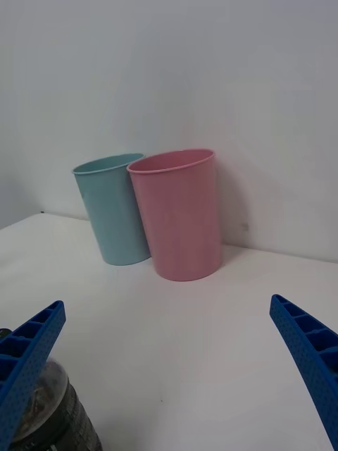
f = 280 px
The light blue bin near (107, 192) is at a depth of 0.553 m.
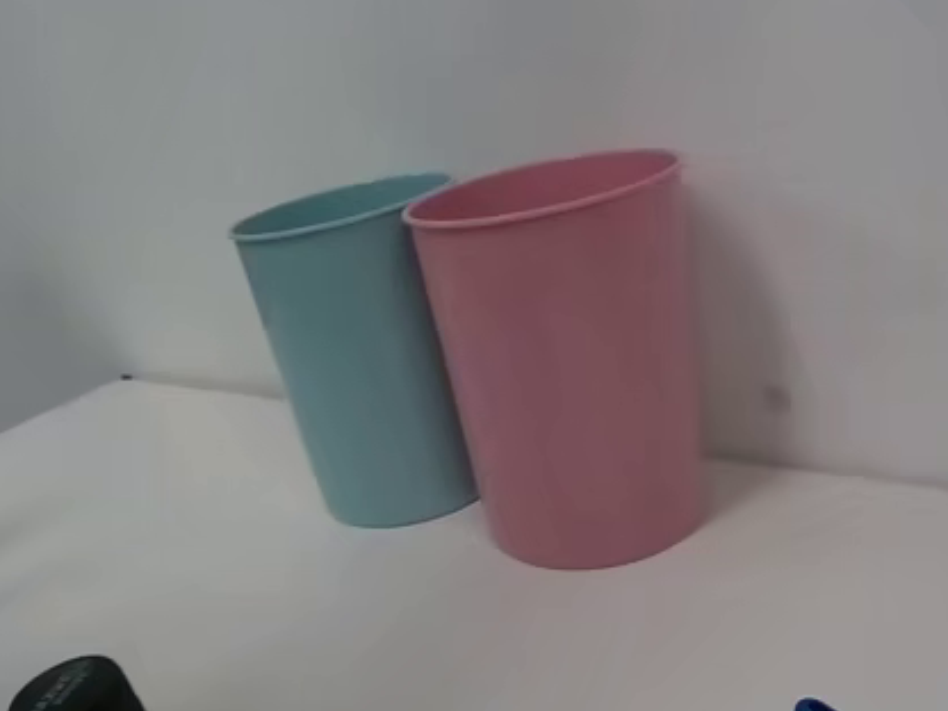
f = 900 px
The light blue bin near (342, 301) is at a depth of 0.576 m.
